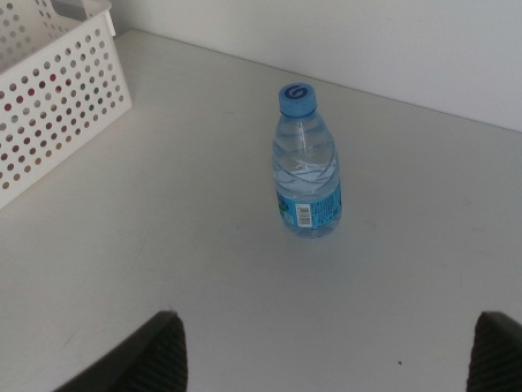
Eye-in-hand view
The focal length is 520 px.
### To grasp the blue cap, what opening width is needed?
Around 30 mm.

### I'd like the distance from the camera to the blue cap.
Around 437 mm.

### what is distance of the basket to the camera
Around 570 mm.

